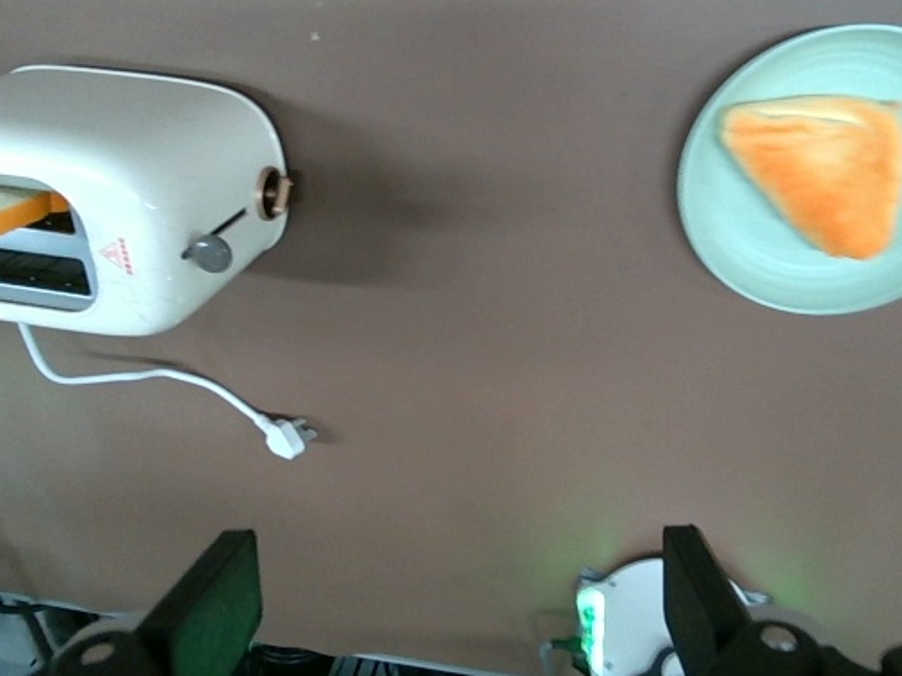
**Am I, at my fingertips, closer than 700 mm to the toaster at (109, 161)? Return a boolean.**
true

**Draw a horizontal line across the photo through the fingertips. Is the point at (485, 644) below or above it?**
In the photo, the point at (485, 644) is below the fingertips.

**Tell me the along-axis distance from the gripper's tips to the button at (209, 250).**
The button at (209, 250) is 25.6 cm ahead.

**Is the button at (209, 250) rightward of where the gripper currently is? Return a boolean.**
false

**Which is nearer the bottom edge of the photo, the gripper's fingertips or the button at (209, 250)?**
The gripper's fingertips are closer to the bottom edge than the button at (209, 250).

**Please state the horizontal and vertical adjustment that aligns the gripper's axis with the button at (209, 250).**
It's 16.9 cm to the left and 4.2 cm up.

